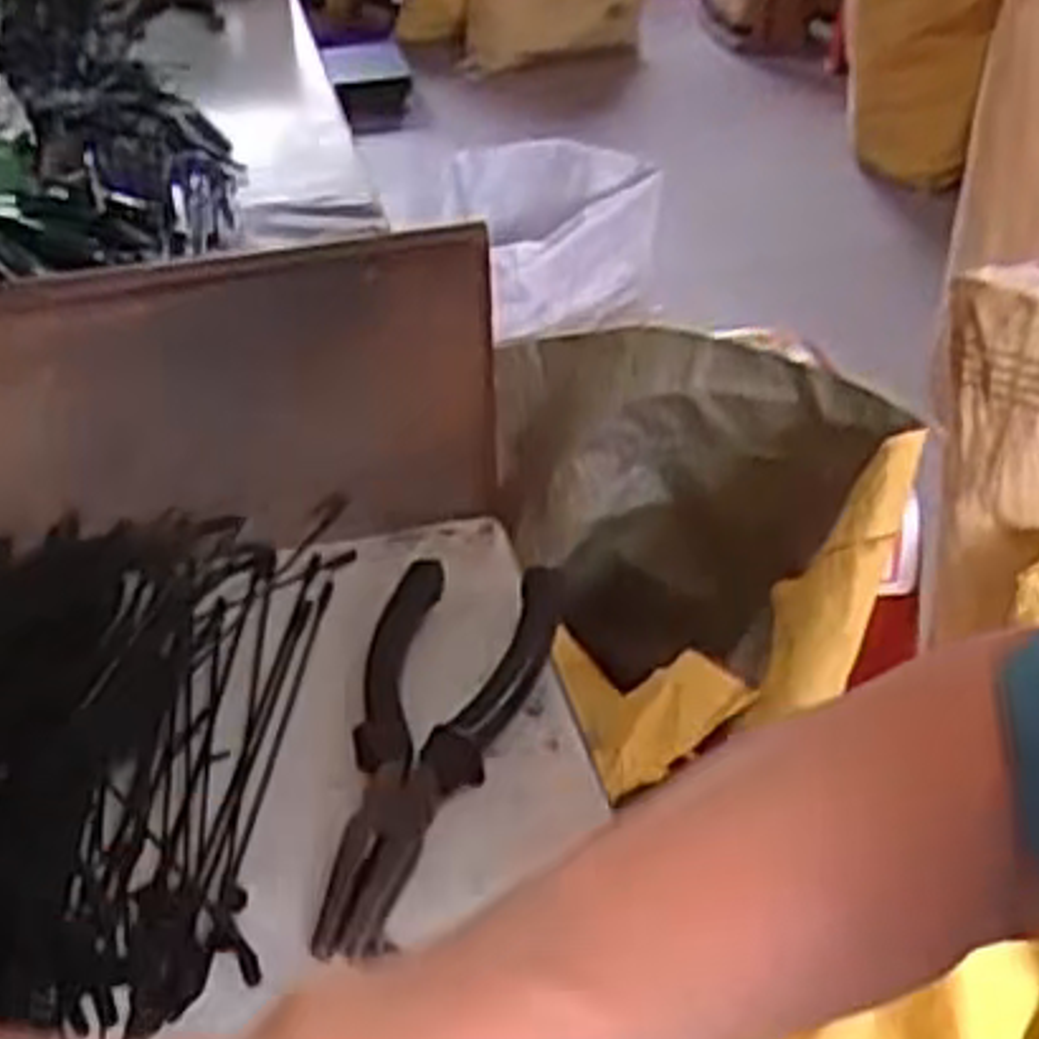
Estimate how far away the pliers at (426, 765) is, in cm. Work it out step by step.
Edge pixels: (528, 568), (331, 959)
Actual size parallel to the image plane ≈ 14.2 cm
Size in pixels = √((528 - 331)² + (959 - 568)²) = 438 px
Focal length ≈ 1460 px
Depth = focal length · actual size / size in pixels = 1460 · 14.2 / 438 = 47.3 cm
